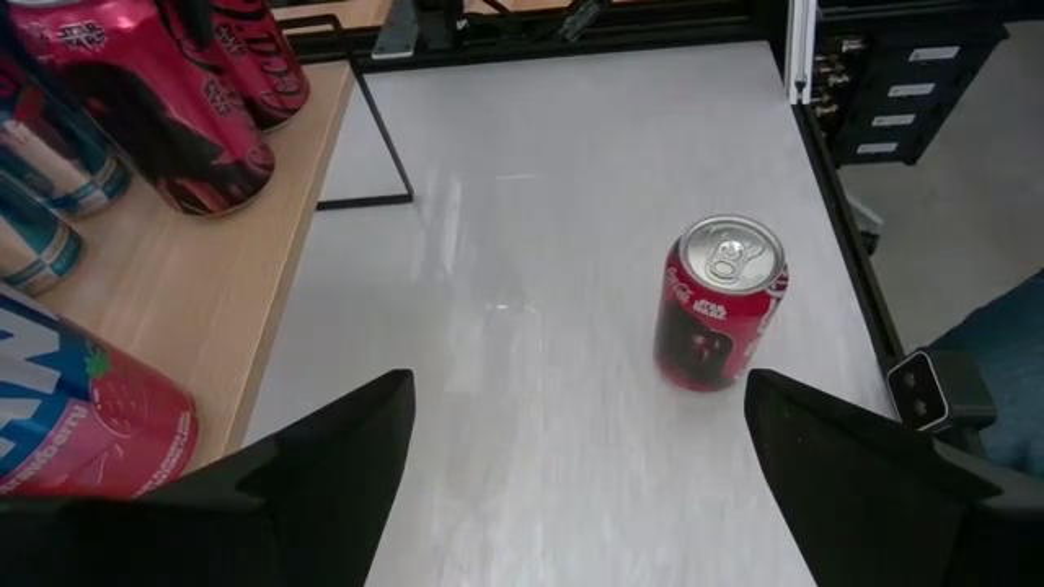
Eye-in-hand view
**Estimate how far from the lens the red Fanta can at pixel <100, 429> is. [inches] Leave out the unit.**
7

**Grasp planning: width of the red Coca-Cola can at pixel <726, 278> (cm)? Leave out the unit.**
6

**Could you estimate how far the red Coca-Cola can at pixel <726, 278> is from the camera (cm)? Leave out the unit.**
27

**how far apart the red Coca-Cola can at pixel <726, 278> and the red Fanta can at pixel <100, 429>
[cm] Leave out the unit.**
27

